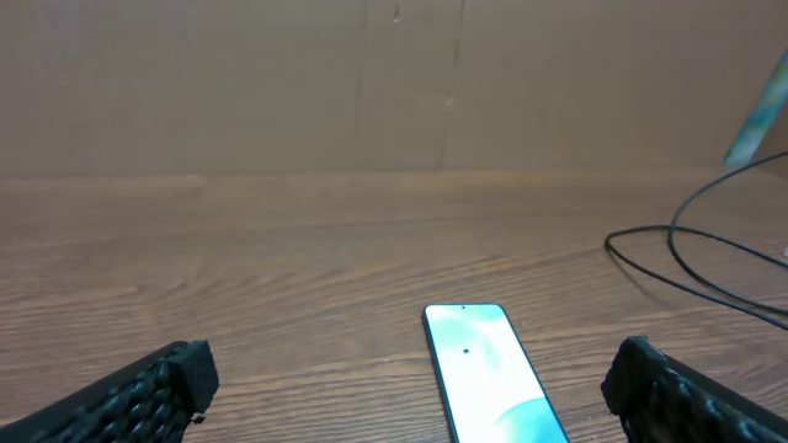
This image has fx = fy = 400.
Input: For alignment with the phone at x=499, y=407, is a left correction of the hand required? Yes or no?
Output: no
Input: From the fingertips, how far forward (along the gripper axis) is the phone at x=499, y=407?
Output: Roughly 120 millimetres.
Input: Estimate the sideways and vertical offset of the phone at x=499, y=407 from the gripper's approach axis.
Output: 73 millimetres right, 164 millimetres down.
